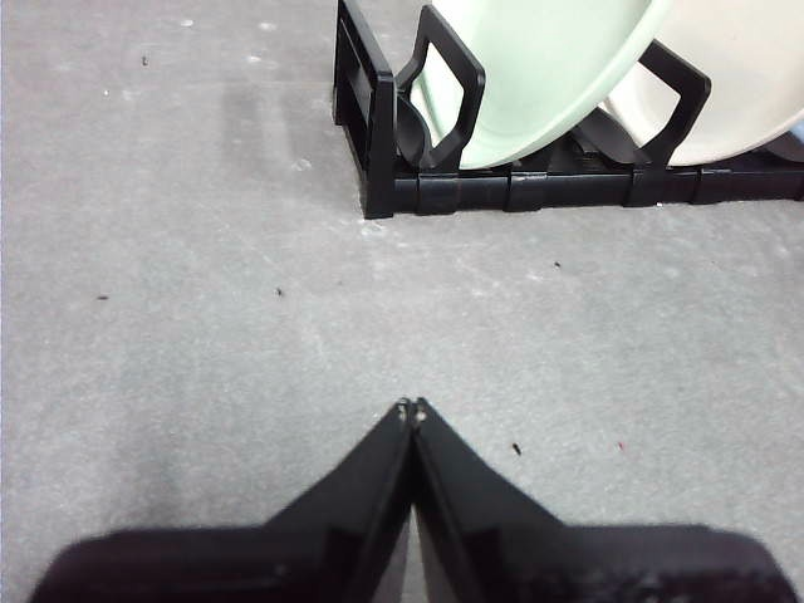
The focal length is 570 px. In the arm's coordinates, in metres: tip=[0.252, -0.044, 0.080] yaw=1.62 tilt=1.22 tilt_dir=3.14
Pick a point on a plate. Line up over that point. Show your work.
Plate: at (550, 55)
Spot straight below the gripper: (381, 564)
Error right in the picture ≈ 0.075 m
Error up in the picture ≈ 0.237 m
Picture right, in the arm's axes = (cos(yaw), sin(yaw)) = (cos(1.62), sin(1.62)) = (-0.049, 0.999)
Picture up, in the arm's axes = (-sin(yaw), cos(yaw)) = (-0.999, -0.049)
Move = error right × picture right + error up × picture up = 0.075 × (-0.049, 0.999) + 0.237 × (-0.999, -0.049) = (-0.240, 0.063) m
Goal = tip + move = (0.252, -0.044) + (-0.240, 0.063) = (0.012, 0.019) m
Length of the move = √((-0.240)² + 0.063²) = 0.248 m
Lined up before the move (within 0.02 m)? 0.248 ≥ 0.02, so no
